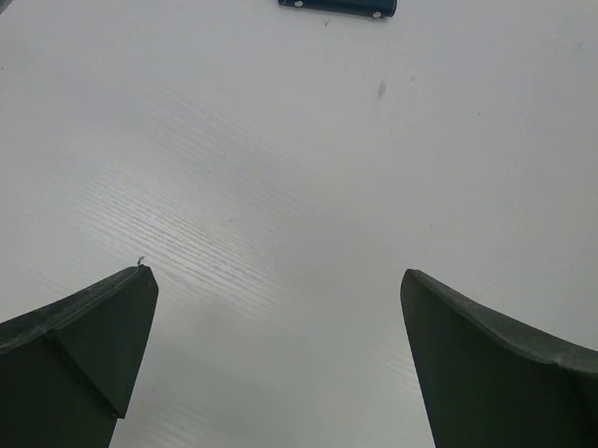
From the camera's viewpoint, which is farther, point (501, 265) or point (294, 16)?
point (501, 265)

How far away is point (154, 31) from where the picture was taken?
0.32m

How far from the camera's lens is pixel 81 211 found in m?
0.29

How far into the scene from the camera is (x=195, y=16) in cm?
33.5

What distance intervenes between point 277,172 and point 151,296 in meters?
0.20

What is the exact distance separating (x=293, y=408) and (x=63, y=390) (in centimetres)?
24.4

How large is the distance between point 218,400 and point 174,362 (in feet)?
0.13

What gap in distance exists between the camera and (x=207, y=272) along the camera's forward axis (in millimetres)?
306

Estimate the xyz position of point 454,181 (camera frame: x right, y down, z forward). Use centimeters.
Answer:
(14.0, -3.8, 38.8)

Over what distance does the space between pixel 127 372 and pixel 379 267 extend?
254 mm

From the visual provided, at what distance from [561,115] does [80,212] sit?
0.46 m

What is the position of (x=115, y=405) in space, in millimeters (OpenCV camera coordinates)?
(-50, 50, 115)

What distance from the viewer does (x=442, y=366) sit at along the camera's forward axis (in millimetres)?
107

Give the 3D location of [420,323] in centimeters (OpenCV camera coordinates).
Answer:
(3.5, 2.9, 12.5)

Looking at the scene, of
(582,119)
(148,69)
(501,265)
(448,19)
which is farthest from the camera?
(582,119)

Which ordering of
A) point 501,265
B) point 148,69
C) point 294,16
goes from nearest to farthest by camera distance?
point 148,69
point 294,16
point 501,265

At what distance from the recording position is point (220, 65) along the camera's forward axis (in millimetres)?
335

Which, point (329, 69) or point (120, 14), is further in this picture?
point (329, 69)

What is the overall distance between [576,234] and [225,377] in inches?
14.21

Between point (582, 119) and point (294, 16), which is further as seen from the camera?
point (582, 119)

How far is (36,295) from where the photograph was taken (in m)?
0.27

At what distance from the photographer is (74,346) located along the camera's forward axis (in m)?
0.09

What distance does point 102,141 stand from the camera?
29.8 cm
